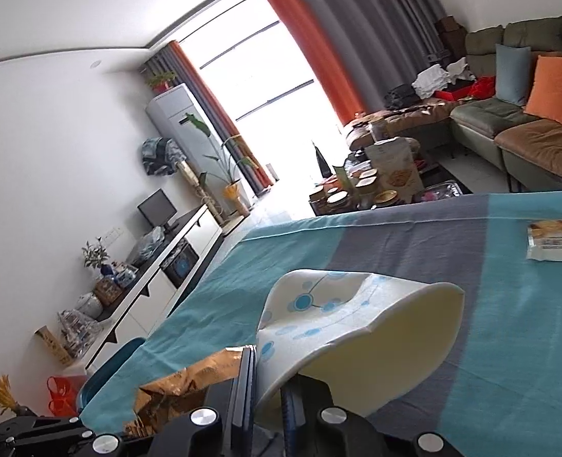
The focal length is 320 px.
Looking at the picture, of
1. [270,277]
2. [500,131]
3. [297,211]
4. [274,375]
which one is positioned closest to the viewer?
[274,375]

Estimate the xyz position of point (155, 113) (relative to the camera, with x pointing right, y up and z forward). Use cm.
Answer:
(-130.3, 127.2, 303.0)

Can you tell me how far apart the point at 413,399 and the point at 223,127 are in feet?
11.534

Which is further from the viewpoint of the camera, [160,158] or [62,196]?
[160,158]

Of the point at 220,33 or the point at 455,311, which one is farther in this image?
the point at 220,33

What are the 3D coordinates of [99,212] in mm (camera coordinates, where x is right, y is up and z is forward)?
(-1358, 165, 2109)

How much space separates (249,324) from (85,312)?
1.761m

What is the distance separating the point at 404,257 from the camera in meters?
0.262

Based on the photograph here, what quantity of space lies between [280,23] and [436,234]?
3.531 meters

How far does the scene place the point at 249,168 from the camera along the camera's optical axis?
138.84 inches

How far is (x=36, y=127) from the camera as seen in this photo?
5.814ft

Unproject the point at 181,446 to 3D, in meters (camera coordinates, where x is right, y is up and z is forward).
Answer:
(-0.024, -0.051, 0.059)

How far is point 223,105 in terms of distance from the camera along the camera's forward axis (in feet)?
11.450

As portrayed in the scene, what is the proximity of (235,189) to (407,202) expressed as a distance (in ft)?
8.062

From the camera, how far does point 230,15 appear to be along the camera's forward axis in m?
2.924

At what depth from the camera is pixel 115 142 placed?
252.5cm

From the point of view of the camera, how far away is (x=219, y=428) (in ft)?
0.229

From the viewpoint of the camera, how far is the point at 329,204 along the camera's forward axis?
3.484ft

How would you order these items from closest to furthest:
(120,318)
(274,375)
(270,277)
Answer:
1. (274,375)
2. (270,277)
3. (120,318)

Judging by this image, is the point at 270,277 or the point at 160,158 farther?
the point at 160,158

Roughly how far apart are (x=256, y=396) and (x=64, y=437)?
0.440 feet

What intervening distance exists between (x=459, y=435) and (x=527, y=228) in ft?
0.590

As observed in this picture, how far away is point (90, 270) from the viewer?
1.847 m
